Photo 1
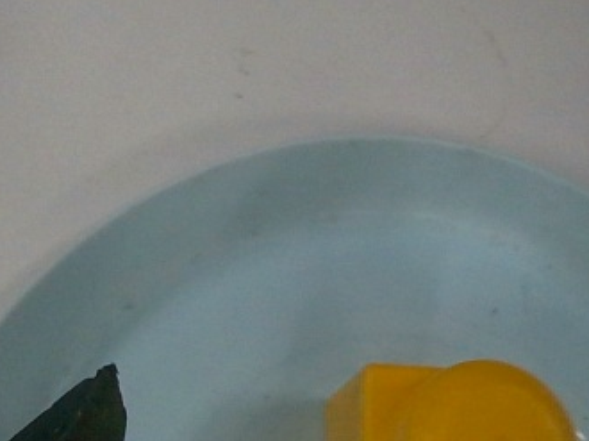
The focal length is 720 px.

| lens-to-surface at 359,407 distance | 10.6cm |
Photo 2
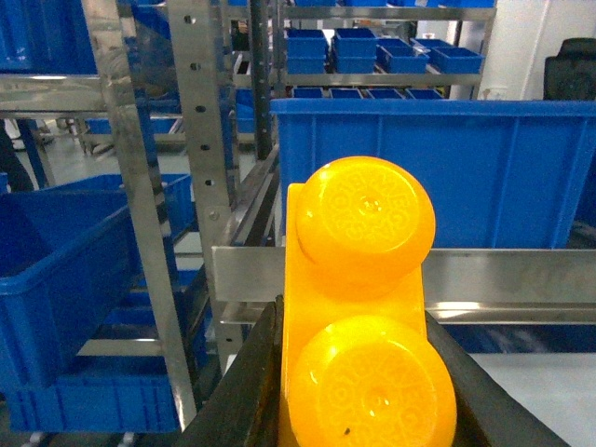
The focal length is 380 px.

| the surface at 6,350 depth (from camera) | 46.5cm |
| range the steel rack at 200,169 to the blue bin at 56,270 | 24.0cm |
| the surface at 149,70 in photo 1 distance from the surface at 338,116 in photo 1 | 4.9cm |
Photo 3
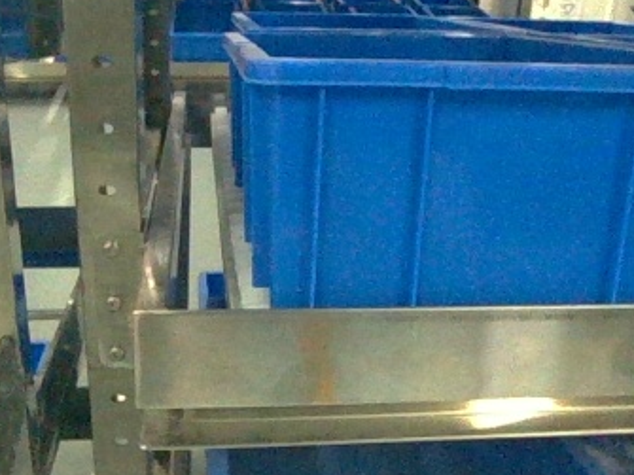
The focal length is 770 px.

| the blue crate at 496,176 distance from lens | 48.2cm |
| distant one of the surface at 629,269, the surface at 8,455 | The surface at 629,269 |
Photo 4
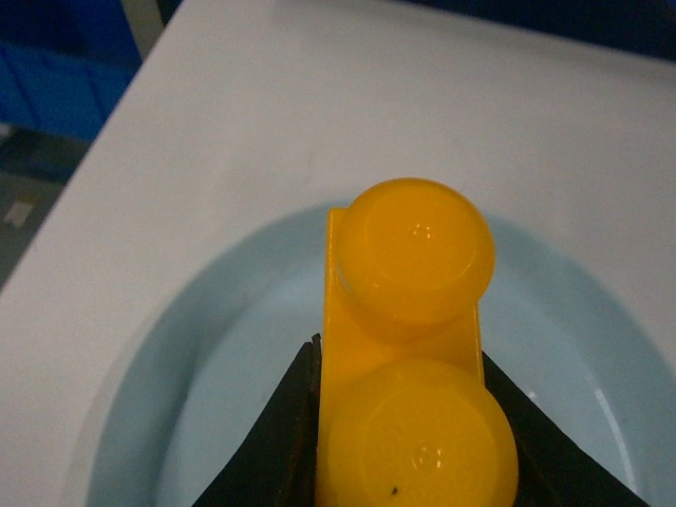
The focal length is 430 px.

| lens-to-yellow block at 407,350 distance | 7.7cm |
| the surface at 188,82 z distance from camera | 21.5cm |
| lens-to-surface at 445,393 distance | 6.4cm |
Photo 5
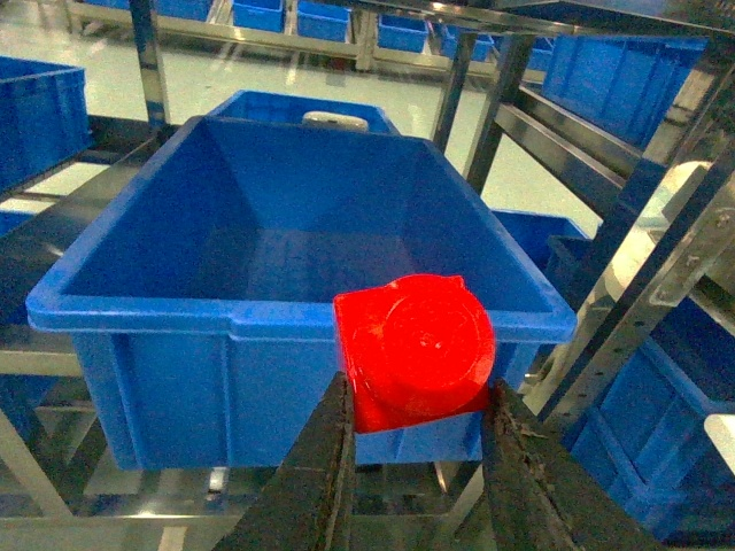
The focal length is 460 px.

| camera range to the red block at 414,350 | 8.8cm |
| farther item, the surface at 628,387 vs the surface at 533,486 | The surface at 628,387 |
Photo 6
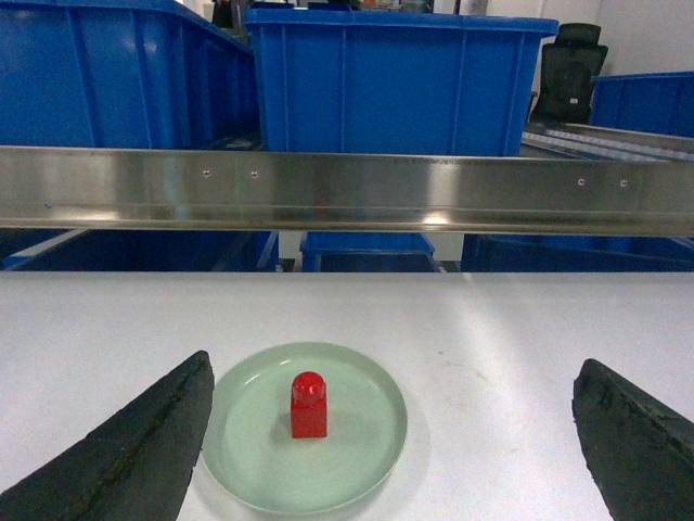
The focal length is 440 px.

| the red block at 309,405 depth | 36.1cm |
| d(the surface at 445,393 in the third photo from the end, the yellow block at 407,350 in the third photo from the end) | 1.4cm |
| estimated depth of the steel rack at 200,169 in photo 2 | 50.3cm |
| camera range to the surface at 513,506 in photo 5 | 8.0cm |
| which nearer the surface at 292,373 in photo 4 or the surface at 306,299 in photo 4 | The surface at 292,373 in photo 4 |
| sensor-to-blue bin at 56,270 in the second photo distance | 50.2cm |
